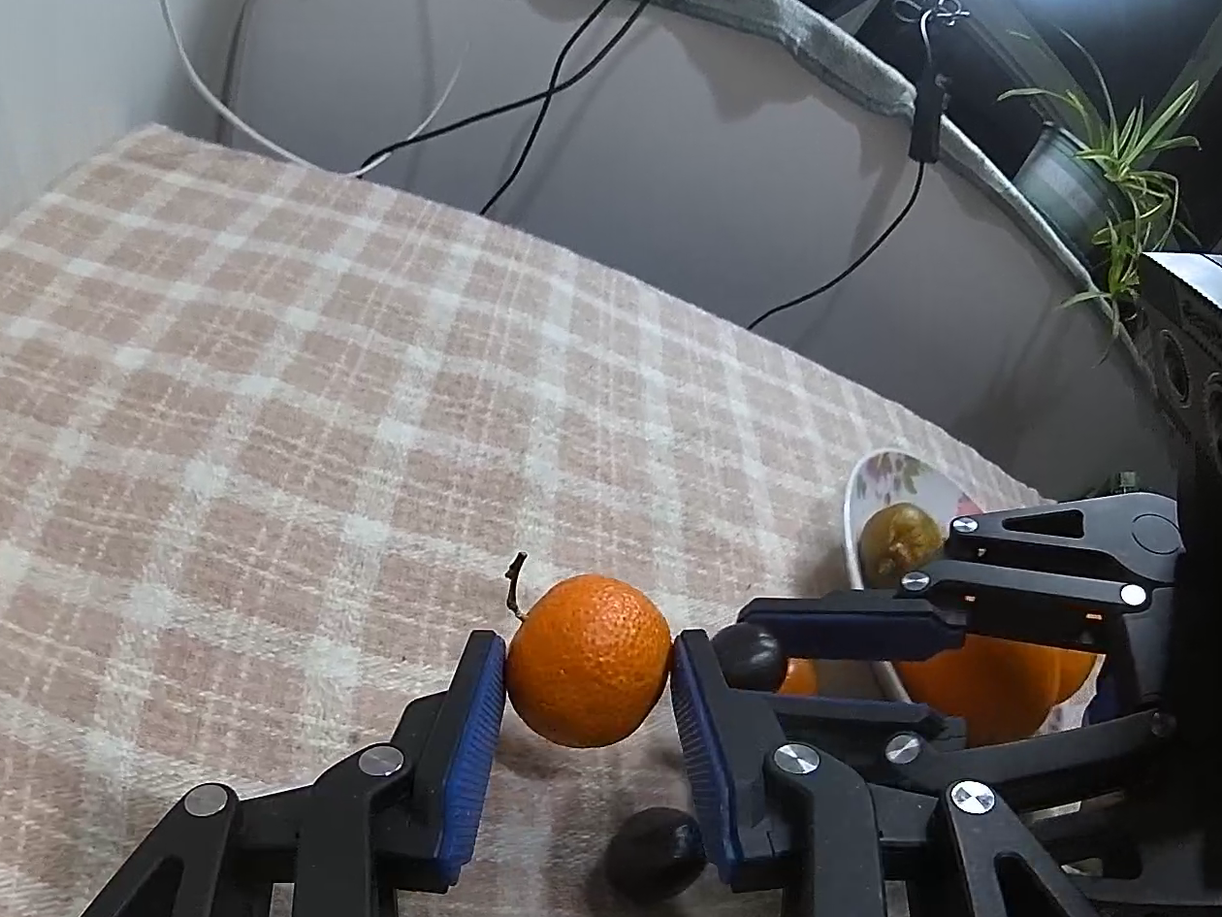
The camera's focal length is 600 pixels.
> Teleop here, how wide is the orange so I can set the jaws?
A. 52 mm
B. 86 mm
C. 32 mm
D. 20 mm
C. 32 mm
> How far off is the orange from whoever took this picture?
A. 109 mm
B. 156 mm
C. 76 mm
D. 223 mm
A. 109 mm
